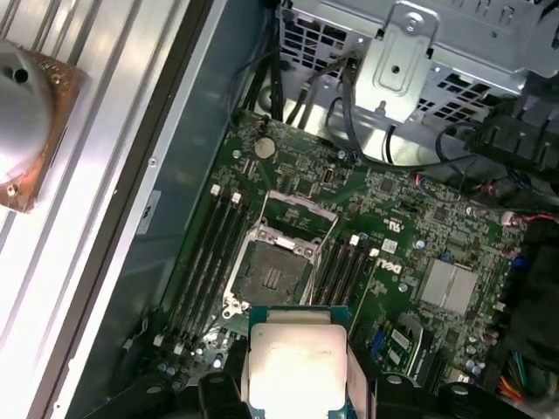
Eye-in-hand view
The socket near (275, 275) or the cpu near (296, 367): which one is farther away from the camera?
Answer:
The socket
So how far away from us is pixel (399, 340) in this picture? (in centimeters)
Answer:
Approximately 28.5 centimeters
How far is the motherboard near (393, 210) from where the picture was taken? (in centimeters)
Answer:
Approximately 33.5 centimeters
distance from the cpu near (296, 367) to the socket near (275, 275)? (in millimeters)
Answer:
Approximately 181 millimeters
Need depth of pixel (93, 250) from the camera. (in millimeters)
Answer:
Approximately 182 millimeters
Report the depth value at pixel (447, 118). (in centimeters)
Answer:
Approximately 33.8 centimeters
